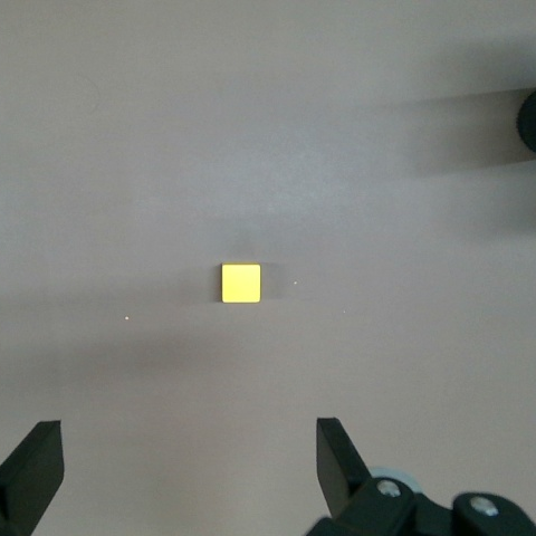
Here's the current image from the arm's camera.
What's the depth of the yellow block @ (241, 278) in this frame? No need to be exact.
58 centimeters
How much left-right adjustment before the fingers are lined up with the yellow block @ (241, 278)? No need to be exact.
5 centimeters to the right
